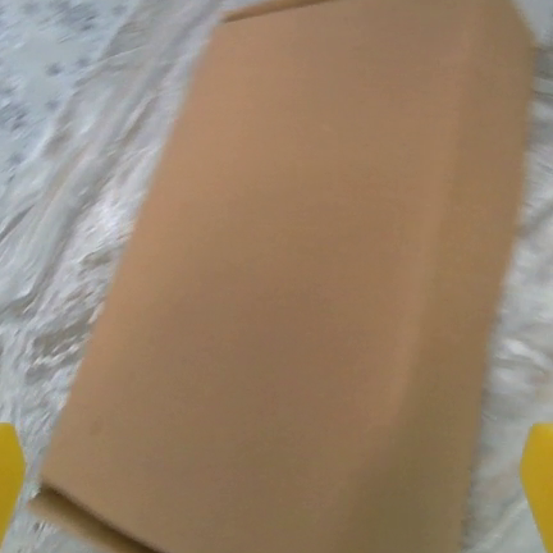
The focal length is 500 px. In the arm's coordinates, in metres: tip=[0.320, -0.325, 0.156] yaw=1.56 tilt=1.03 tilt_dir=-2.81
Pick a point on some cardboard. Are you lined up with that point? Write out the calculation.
Cardboard: at (272, 410)
Spot straight below the gripper: (405, 484)
Gap right in the image ≈ -0.043 m
Gap up in the image ≈ 0.026 m
Image right, in the arm's axes = (cos(yaw), sin(yaw)) = (cos(1.56), sin(1.56)) = (0.011, 1.000)
Image up, in the arm's axes = (-sin(yaw), cos(yaw)) = (-1.000, 0.011)
Move = gap right * image right + gap up * image up = -0.043 * (0.011, 1.000) + 0.026 * (-1.000, 0.011) = (-0.026, -0.043) m
Goal = tip + move = (0.320, -0.325) + (-0.026, -0.043) = (0.294, -0.368) m
Length of the move = sqrt((-0.026)^2 + (-0.043)^2) = 0.050 m
Lined up (within 0.02 m)? 0.050 >= 0.02, so no
